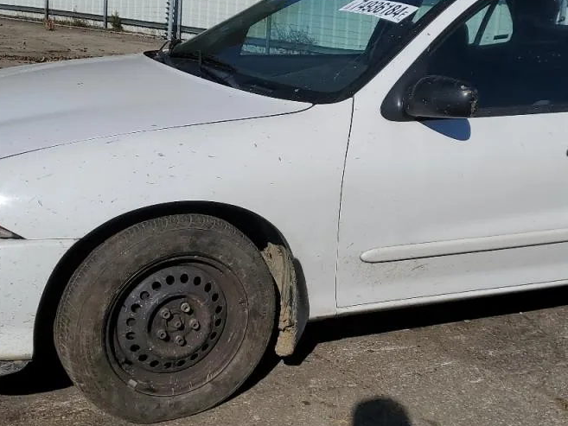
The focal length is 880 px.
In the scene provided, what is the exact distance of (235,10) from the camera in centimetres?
1564

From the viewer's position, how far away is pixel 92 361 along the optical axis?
114 inches

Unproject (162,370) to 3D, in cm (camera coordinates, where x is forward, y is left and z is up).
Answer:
(305, 41, -54)

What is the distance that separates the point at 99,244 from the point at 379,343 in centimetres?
150

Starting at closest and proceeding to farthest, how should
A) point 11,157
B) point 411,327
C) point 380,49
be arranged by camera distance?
1. point 11,157
2. point 380,49
3. point 411,327

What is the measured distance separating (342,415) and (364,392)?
0.20 metres

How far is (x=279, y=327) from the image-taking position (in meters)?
3.27

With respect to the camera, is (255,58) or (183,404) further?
(255,58)

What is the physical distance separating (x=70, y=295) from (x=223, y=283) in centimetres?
52

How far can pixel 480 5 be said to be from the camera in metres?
3.49

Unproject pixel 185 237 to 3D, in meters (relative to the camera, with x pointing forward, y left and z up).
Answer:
(2.92, 0.33, -0.08)

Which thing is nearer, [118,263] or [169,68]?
[118,263]

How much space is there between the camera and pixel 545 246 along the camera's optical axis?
3.62 metres

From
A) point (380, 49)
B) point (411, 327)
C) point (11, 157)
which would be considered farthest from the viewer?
point (411, 327)

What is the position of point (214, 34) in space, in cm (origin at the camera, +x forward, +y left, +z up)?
(420, 33, 85)

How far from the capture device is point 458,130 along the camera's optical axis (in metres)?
3.31

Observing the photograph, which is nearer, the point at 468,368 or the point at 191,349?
the point at 191,349

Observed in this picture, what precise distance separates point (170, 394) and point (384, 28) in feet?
5.36

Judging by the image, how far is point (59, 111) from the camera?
312 cm

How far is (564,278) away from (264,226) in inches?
57.5

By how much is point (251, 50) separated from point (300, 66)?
1.17 ft

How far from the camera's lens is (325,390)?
3.41 m

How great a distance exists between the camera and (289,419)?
3179 mm
